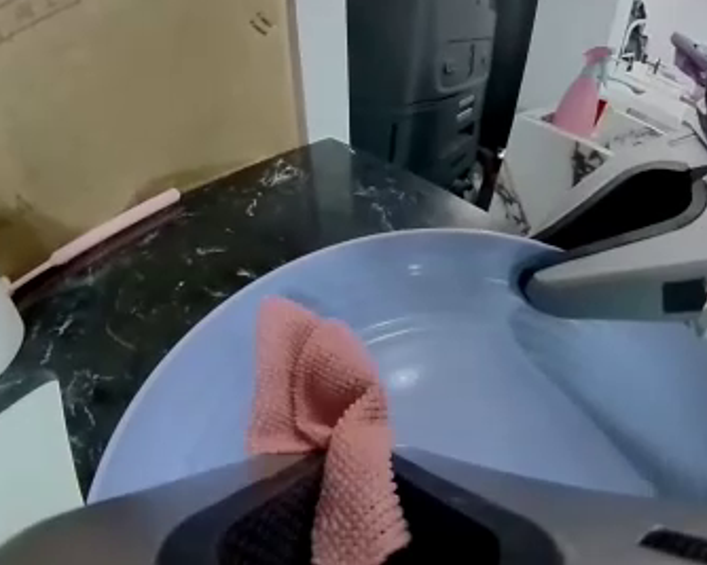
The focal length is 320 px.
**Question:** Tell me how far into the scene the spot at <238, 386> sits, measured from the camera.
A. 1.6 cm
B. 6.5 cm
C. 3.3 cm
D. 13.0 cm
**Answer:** D. 13.0 cm

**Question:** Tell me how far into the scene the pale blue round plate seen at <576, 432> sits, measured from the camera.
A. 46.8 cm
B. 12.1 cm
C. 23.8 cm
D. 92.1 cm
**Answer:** B. 12.1 cm

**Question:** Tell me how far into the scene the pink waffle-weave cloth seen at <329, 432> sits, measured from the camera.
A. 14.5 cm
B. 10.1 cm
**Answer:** B. 10.1 cm

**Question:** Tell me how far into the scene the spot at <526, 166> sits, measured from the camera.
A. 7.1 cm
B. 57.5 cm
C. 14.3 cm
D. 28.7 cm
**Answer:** B. 57.5 cm

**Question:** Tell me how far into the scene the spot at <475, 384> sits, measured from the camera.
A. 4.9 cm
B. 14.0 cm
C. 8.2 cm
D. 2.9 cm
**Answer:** B. 14.0 cm

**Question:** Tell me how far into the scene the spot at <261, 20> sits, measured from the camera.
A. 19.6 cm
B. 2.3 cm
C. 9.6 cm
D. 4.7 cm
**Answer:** A. 19.6 cm

